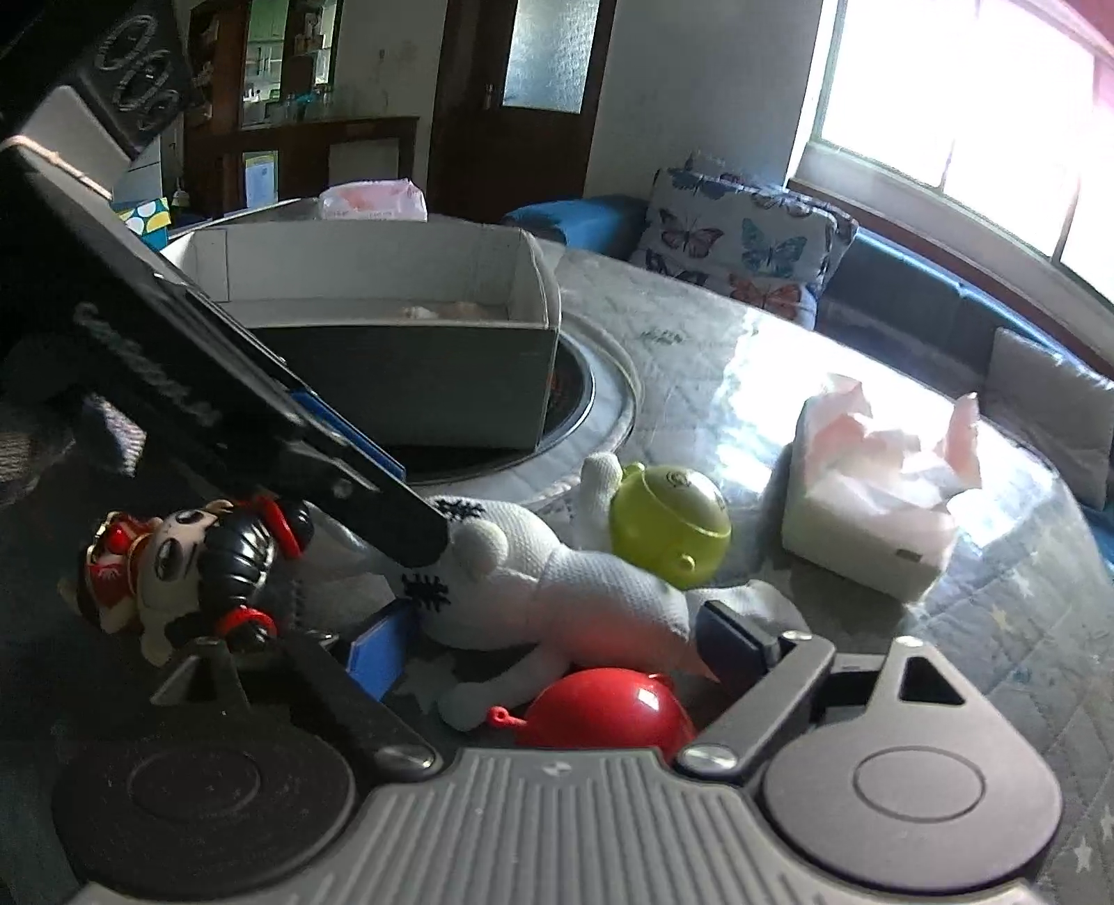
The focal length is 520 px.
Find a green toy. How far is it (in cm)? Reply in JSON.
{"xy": [670, 526], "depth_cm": 16.5}
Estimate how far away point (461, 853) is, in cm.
4.1
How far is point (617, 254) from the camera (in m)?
1.50
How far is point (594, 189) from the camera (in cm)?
186.1
